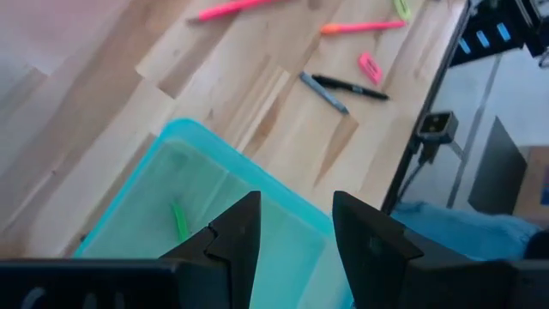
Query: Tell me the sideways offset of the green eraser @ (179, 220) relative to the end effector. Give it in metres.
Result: 0.106 metres left
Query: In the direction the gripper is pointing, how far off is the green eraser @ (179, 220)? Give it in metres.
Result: 0.139 metres
